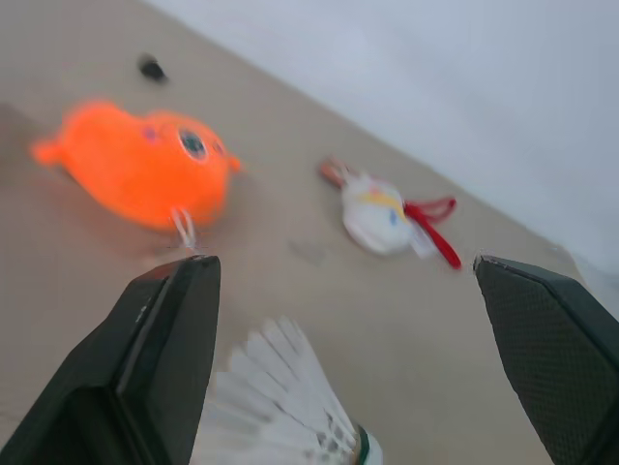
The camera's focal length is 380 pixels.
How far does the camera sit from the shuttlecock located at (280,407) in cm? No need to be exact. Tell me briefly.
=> The shuttlecock located at (280,407) appears at a camera distance of 18 cm.
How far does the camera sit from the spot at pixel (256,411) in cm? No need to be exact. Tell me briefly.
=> The spot at pixel (256,411) appears at a camera distance of 17 cm.
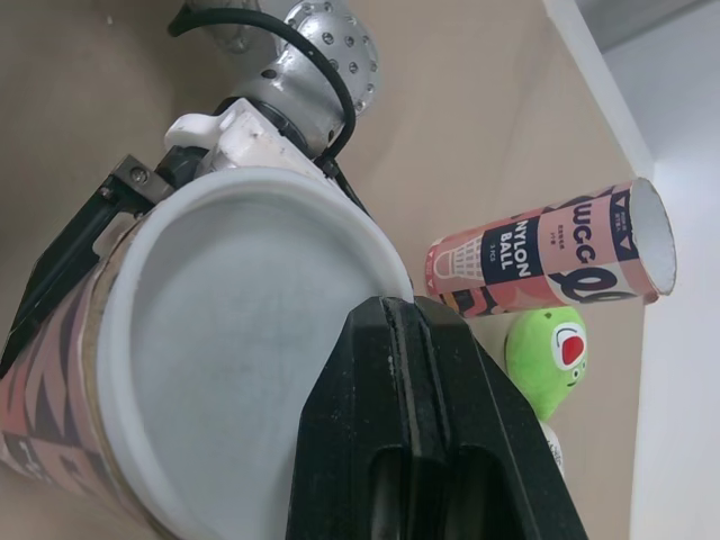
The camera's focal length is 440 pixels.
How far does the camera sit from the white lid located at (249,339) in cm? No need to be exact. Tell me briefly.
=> The white lid located at (249,339) appears at a camera distance of 9 cm.
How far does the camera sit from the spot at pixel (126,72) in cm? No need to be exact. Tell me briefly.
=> The spot at pixel (126,72) appears at a camera distance of 21 cm.
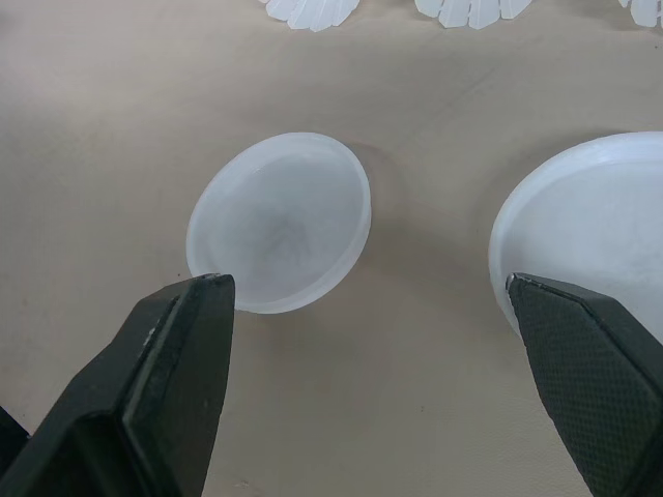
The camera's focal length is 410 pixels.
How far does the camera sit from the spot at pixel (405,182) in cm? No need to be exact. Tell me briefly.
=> The spot at pixel (405,182) appears at a camera distance of 12 cm.
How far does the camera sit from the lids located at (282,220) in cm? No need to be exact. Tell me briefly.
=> The lids located at (282,220) appears at a camera distance of 13 cm.
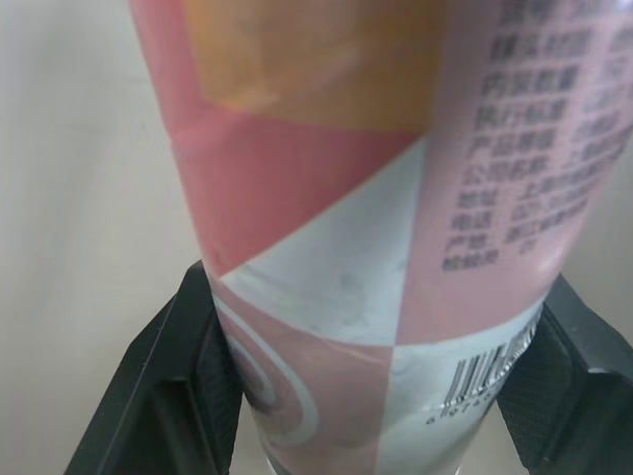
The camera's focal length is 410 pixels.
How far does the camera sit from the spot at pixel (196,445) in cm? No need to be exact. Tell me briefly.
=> The spot at pixel (196,445) appears at a camera distance of 6 cm.
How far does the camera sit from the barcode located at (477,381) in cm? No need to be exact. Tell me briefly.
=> The barcode located at (477,381) appears at a camera distance of 6 cm.
